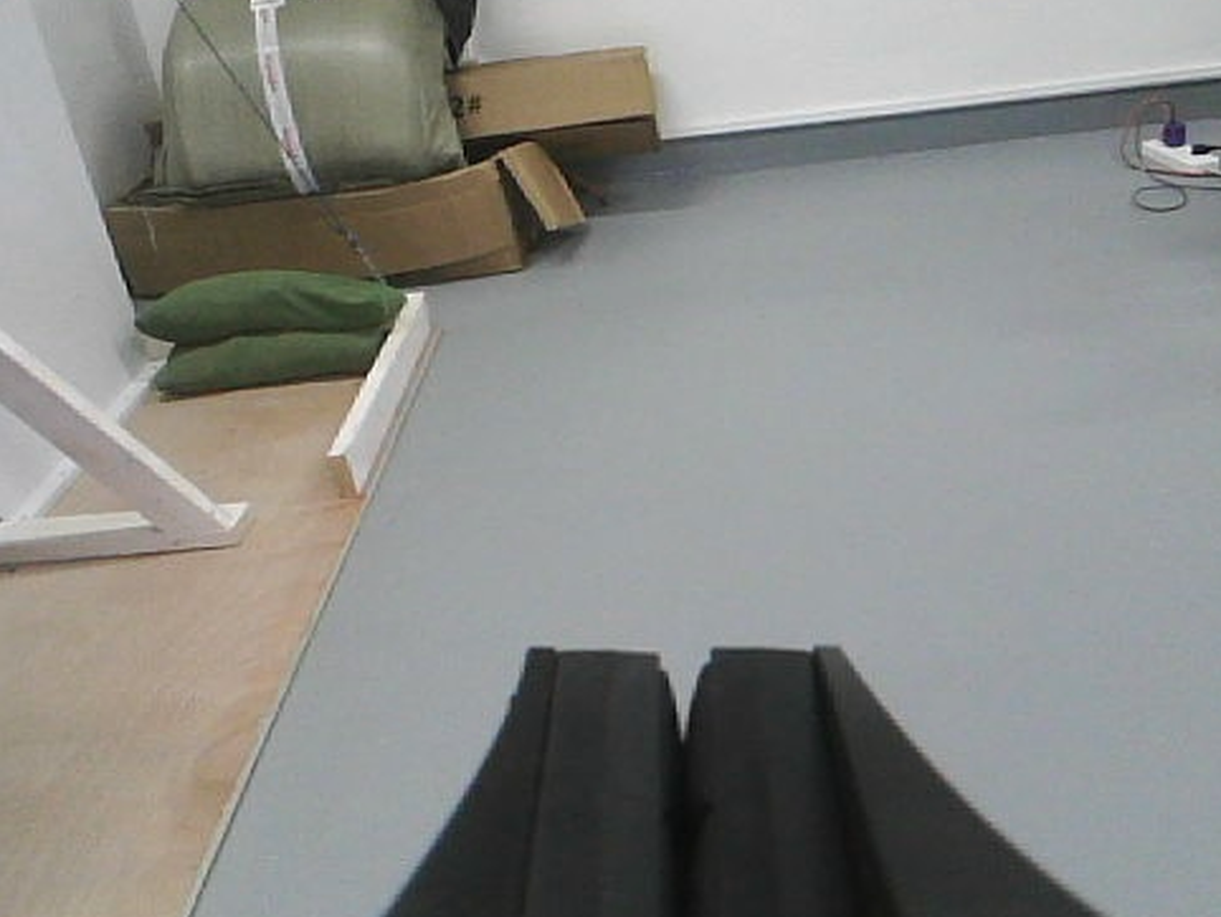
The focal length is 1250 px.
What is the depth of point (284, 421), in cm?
222.9
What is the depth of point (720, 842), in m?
0.106
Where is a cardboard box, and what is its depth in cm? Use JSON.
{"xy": [586, 105], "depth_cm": 288.8}
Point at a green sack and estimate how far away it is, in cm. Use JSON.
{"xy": [246, 302], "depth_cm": 232.1}
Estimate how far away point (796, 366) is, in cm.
223.3
